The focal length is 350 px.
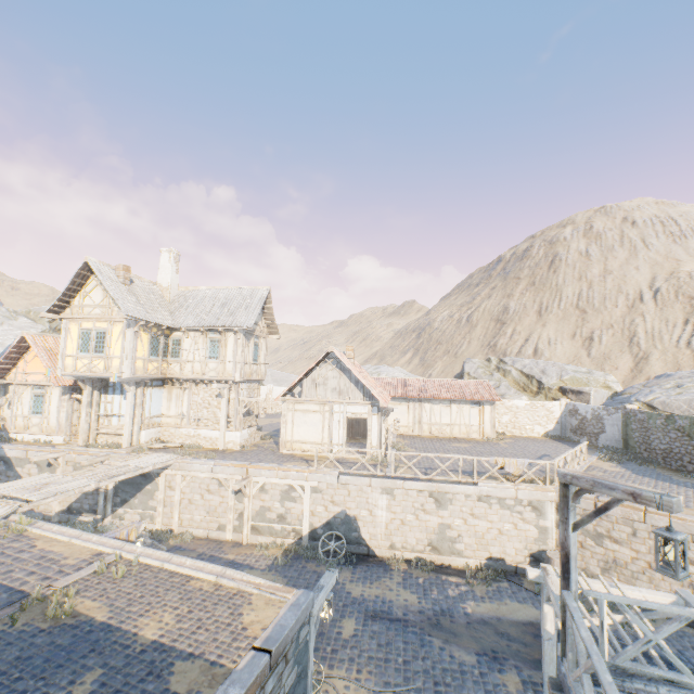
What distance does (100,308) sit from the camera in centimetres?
1825

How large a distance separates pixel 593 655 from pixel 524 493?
1131cm

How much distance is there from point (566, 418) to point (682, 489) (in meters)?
13.9

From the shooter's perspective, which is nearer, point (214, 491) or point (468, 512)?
point (468, 512)

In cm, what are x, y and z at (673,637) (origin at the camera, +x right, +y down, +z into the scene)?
(1017, 902, 1079)

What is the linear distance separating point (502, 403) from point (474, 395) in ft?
15.0

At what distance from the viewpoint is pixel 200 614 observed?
6371 millimetres

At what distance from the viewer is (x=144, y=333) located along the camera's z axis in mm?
18875

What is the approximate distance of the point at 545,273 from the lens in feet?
236

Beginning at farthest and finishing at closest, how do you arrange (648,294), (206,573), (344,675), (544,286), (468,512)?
1. (544,286)
2. (648,294)
3. (468,512)
4. (344,675)
5. (206,573)

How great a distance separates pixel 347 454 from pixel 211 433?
26.6 feet

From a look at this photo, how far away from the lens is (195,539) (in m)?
16.0

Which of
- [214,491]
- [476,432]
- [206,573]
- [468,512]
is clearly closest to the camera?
[206,573]

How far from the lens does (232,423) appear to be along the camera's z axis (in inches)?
806

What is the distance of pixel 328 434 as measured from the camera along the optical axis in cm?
1944

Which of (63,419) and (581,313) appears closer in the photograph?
(63,419)

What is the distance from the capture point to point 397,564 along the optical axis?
14102 mm

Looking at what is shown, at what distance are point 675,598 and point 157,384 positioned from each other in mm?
23068

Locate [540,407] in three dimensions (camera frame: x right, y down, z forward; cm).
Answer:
(1633, 508, 2928)

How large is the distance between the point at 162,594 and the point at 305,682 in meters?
3.32

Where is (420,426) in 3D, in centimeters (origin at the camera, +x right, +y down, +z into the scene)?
(581, 633, 2755)

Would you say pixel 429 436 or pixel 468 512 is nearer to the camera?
pixel 468 512

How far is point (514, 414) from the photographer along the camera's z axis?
2953 centimetres
